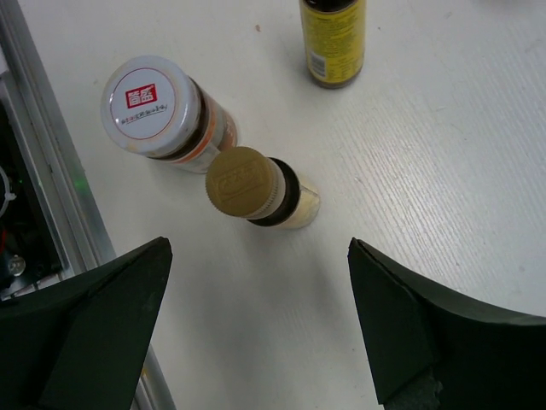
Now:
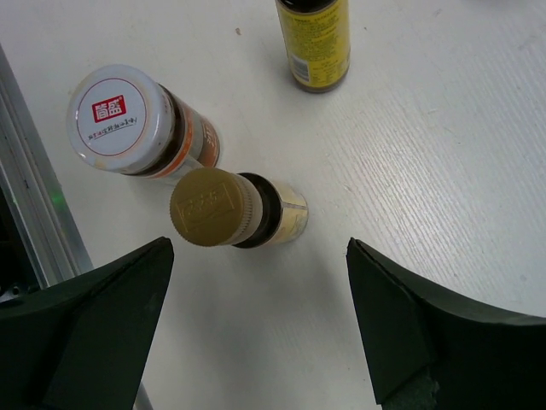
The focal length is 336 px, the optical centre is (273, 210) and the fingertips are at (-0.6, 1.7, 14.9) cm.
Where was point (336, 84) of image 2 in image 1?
[350, 81]
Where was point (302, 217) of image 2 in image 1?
[315, 204]
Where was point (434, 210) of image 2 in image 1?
[439, 202]
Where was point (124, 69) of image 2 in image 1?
[157, 60]
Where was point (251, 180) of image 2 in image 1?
[275, 162]
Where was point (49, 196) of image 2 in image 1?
[71, 180]
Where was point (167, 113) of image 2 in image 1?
[195, 102]
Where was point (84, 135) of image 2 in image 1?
[117, 119]
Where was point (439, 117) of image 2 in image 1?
[447, 114]
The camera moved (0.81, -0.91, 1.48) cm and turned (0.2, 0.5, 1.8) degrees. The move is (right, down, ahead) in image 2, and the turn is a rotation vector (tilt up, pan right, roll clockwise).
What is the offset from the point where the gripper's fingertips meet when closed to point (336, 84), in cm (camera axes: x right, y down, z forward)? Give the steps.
Match in image 1: (350, 81)
Lens distortion: small
Corrected for the turn = (350, 81) rotated by (-0.2, -0.5, -1.8) degrees = (343, 80)
Parallax in x = 343 − 336 = 7 px, too small to triangulate
Depth by eye ≈ 25.0 cm
Right of the camera = (x − centre x) × depth ÷ focal length = (336 − 273) × 25.0 ÷ 336 = 4.7 cm
Down from the camera = (y − centre y) × depth ÷ focal length = (84 − 210) × 25.0 ÷ 336 = -9.4 cm
Offset = (right, down, depth) − fingertips = (4.7, -9.4, 25.0) − (-0.6, 1.7, 14.9) = (5.3, -11.1, 10.1) cm
If I closed now, would that point be between the fingertips? no
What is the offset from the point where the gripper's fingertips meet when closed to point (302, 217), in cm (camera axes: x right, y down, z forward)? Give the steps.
Match in image 1: (315, 204)
Lens distortion: small
Corrected for the turn = (315, 204) rotated by (-0.2, -0.5, -1.8) degrees = (312, 204)
Parallax in y = 204 − 217 = -13 px
Pixels from centre = 204 − 210 = -6 px
Depth = (focal length × move down − pixels from centre × move ahead) ÷ parallax = (336 × (-0.91) − (-6) × 1.48) ÷ (-13) = (-305.76 − (-8.88)) ÷ (-13) = -296.88 ÷ (-13) = 22.8 cm
Right of the camera = (x − centre x) × depth ÷ focal length = (302 − 273) × 22.8 ÷ 336 = 2.0 cm
Down from the camera = (y − centre y) × depth ÷ focal length = (217 − 210) × 22.8 ÷ 336 = 0.5 cm
Offset = (right, down, depth) − fingertips = (2.0, 0.5, 22.8) − (-0.6, 1.7, 14.9) = (2.6, -1.2, 7.9) cm
If I closed now, would that point be between the fingertips? no
